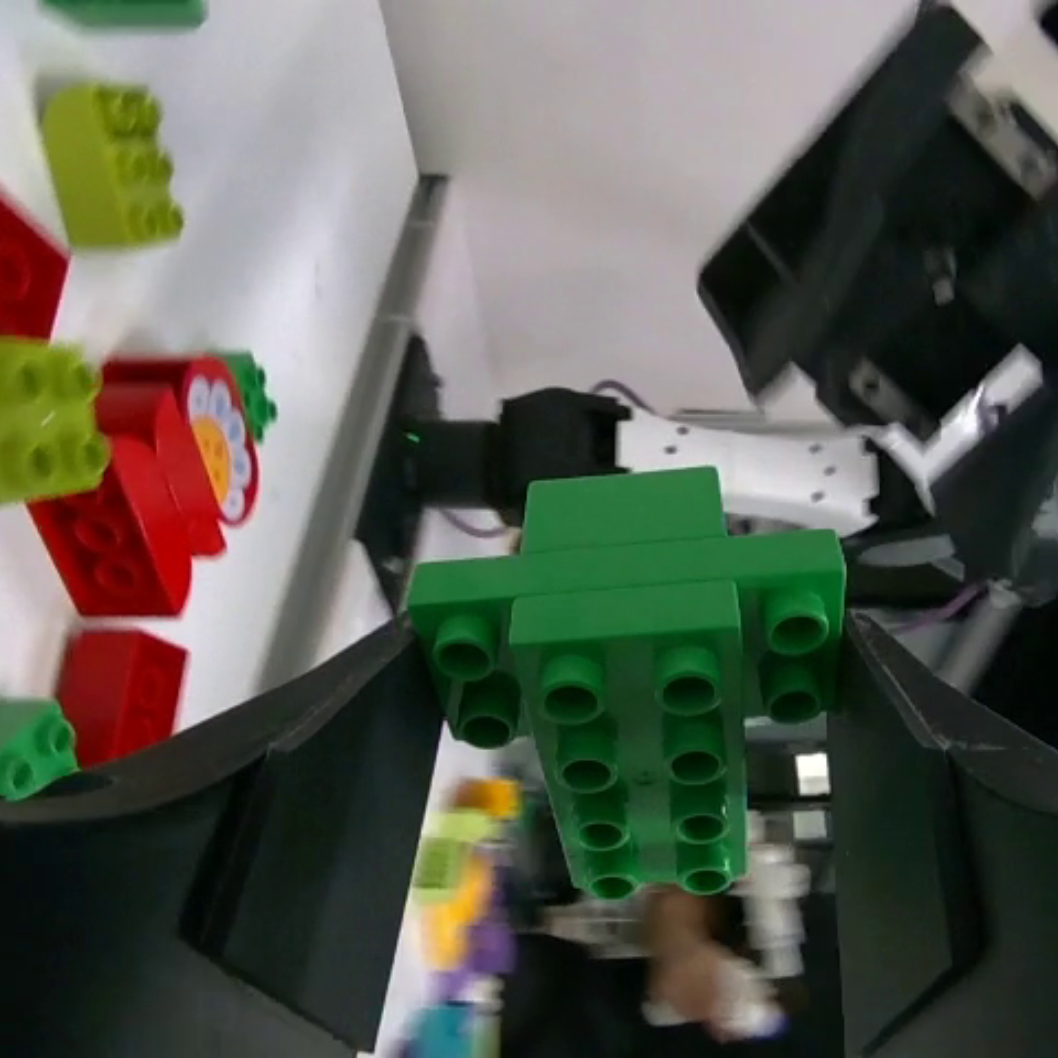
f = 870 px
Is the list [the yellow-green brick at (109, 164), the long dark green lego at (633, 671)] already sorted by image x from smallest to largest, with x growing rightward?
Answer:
yes
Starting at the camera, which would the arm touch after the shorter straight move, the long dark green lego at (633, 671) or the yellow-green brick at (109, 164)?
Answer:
the long dark green lego
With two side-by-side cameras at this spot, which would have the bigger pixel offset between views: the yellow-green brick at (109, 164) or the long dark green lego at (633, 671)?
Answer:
the long dark green lego
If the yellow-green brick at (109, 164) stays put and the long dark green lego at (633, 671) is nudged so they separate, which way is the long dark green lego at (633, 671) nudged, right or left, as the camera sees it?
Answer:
right
